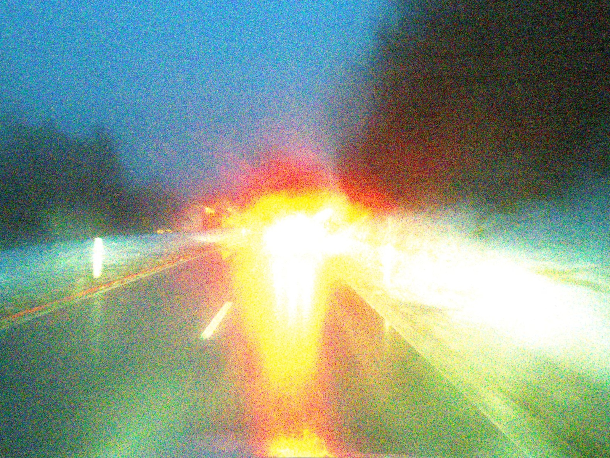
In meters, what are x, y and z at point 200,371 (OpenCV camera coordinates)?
(-1.09, 1.41, 6.41)

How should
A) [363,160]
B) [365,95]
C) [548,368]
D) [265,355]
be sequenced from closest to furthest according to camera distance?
[548,368], [265,355], [365,95], [363,160]

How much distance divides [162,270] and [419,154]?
16981 mm

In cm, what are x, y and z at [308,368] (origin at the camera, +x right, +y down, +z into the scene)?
(3, 146, 674)

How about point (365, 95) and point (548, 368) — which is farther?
point (365, 95)

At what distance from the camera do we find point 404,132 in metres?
33.5

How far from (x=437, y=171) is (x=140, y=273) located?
12497 mm

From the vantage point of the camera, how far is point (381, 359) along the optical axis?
7054mm

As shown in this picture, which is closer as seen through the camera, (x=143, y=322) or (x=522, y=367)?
(x=522, y=367)

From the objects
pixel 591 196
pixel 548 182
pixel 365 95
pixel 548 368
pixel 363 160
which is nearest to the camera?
pixel 548 368

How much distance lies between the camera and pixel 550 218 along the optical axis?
13.0 m

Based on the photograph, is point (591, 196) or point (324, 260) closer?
point (591, 196)

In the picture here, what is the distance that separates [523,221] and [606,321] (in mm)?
6887

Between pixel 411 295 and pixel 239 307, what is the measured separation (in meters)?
4.63

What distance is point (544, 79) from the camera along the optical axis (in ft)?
47.4

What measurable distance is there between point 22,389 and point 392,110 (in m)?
25.5

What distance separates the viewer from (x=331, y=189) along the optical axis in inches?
2553

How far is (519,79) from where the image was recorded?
1876 centimetres

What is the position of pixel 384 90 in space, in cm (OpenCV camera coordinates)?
(365, -602, 2814)

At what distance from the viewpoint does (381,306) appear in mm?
11556

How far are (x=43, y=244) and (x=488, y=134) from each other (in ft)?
64.9

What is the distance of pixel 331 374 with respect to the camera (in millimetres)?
6349

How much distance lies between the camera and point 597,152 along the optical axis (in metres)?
14.2
